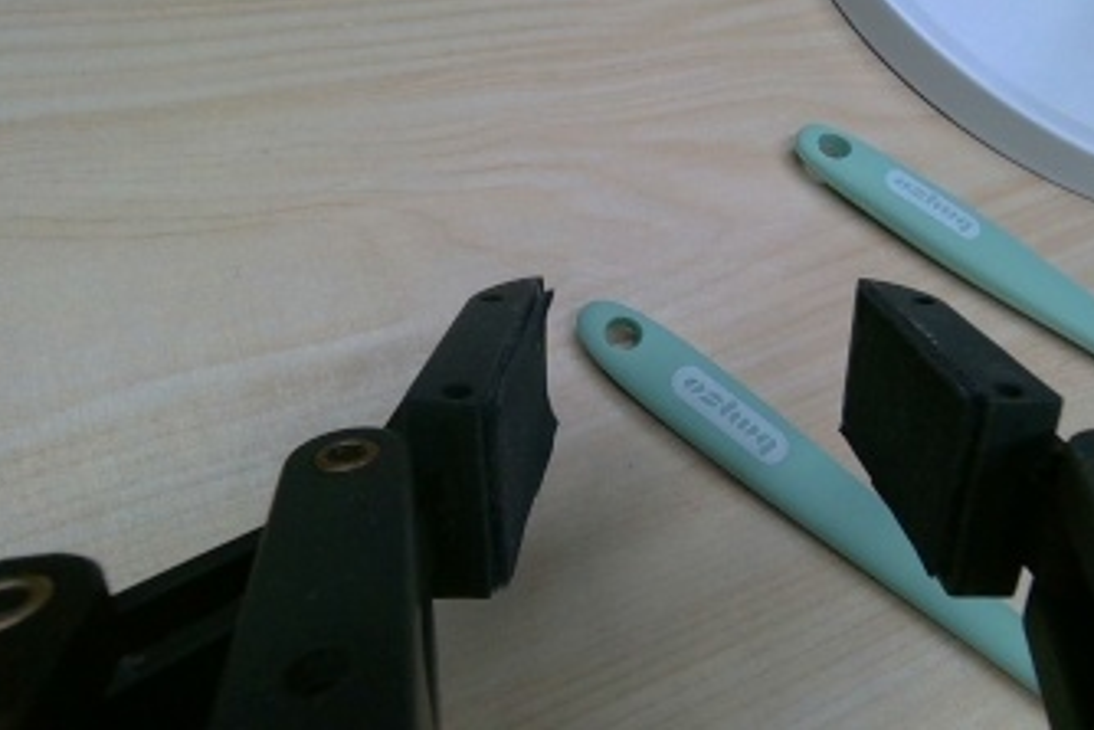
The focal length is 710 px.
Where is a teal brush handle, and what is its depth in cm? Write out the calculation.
Pixel: (696, 397)
Edge pixels: (795, 518), (837, 463)
Size in the image = sqrt((837 - 795)**2 + (518 - 463)**2) = 69 px
Real size ~ 1.3 cm
Distance = focal length * real size / size in the image = 710 * 1.3 / 69 = 13.4 cm
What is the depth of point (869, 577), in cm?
12.8
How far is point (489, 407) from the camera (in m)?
0.07
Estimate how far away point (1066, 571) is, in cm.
7.1
